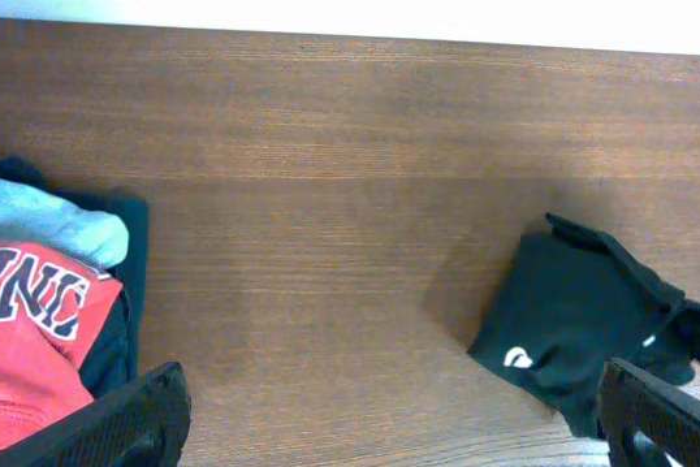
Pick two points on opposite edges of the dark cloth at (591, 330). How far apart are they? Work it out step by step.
Physical size ≈ 13.9 cm
Endpoints: (543, 401), (637, 263)
Apparent size = √((637 − 543)² + (401 − 263)²) = 167 px
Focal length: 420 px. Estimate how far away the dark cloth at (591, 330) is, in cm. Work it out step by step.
Distance from the camera = focal length × physical size / apparent size = 420 × 13.9 / 167 = 35.0 cm
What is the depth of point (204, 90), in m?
0.38
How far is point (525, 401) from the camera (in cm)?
37.5
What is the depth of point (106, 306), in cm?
27.9
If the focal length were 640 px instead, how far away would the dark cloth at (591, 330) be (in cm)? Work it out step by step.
Distance from the camera = focal length × physical size / apparent size = 640 × 13.9 / 167 = 53.3 cm
